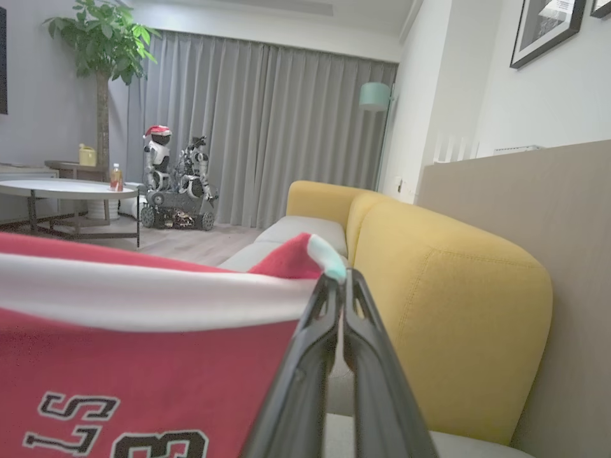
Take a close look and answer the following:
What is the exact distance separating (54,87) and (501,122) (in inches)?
136.76

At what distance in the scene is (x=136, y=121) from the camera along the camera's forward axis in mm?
3957

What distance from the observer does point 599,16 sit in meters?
0.87

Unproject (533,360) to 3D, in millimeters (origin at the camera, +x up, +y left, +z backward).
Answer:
(-244, -423, -523)

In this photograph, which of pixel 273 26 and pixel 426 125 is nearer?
pixel 426 125

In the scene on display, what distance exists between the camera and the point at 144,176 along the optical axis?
13.094 feet

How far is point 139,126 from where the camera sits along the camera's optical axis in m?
3.96

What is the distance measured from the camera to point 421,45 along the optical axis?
238.6 cm

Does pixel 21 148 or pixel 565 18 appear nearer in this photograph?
pixel 565 18

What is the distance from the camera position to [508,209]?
0.80 metres

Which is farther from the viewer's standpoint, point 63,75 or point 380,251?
point 63,75

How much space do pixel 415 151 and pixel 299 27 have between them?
2.42 metres

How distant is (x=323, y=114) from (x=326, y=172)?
2.155 ft

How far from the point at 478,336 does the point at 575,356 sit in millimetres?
167

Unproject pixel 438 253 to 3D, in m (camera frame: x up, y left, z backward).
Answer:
(-0.045, -0.245, -0.557)

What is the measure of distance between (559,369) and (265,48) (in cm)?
402.0

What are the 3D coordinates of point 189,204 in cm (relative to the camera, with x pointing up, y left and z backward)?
(24.9, 121.2, -347.5)

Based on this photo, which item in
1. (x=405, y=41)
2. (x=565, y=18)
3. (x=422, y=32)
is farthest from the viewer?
(x=405, y=41)

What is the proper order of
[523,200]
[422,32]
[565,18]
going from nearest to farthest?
[523,200]
[565,18]
[422,32]

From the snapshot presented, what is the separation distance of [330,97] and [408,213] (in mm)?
3074

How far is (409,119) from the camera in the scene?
2373mm

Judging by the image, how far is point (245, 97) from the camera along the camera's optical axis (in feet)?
12.45

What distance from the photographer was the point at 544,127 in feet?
3.60
